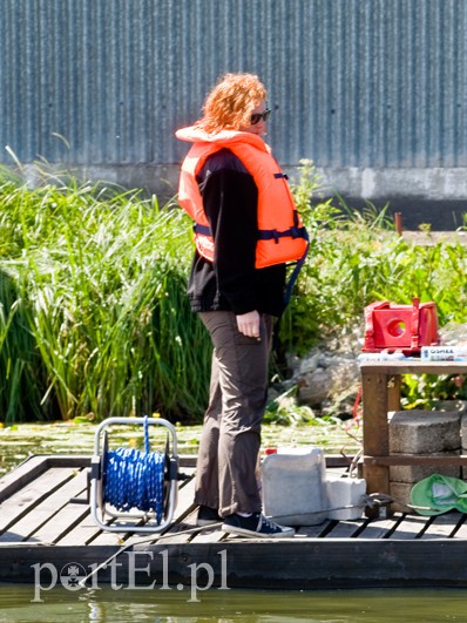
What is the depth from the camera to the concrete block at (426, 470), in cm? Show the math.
Opposite edges: (389, 470), (460, 467)
True size across the view ~ 33.7 cm
Size in pixels = sqrt((460 - 389)**2 + (470 - 467)**2) = 71 px
Focal length ~ 3070 px
Distance from the camera = focal length * true size / size in pixels = 3070 * 33.7 / 71 = 1457.2 cm
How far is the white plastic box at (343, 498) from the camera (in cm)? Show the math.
Opposite edges: (345, 476), (345, 520)
True size across the view ~ 20.3 cm
Size in pixels = 520 - 476 = 44 px
Distance from the camera = focal length * true size / size in pixels = 3070 * 20.3 / 44 = 1416.4 cm
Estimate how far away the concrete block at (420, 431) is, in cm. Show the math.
Opposite edges: (388, 431), (460, 431)
True size across the view ~ 33.7 cm
Size in pixels = 460 - 388 = 72 px
Distance from the camera = focal length * true size / size in pixels = 3070 * 33.7 / 72 = 1436.9 cm
